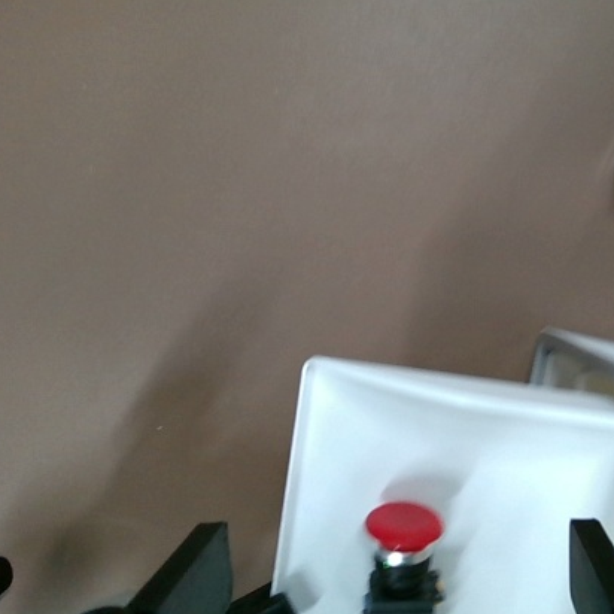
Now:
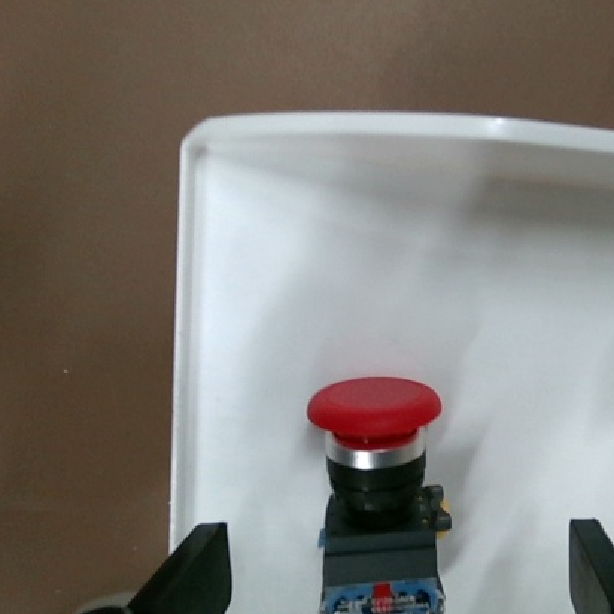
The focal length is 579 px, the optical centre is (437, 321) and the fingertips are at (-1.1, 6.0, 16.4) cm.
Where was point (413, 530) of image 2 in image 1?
[421, 600]
